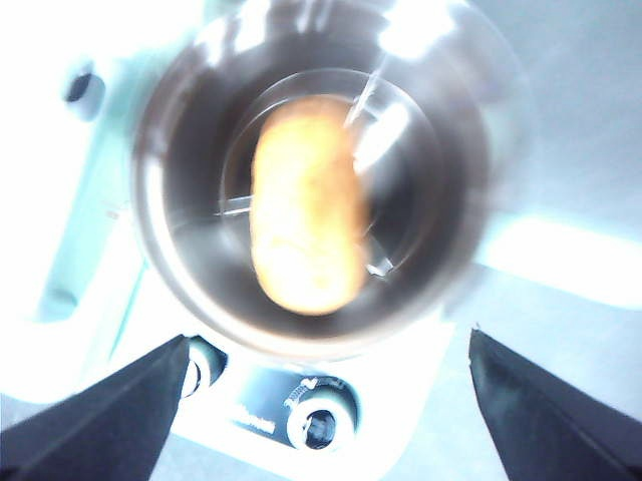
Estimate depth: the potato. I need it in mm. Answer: 187
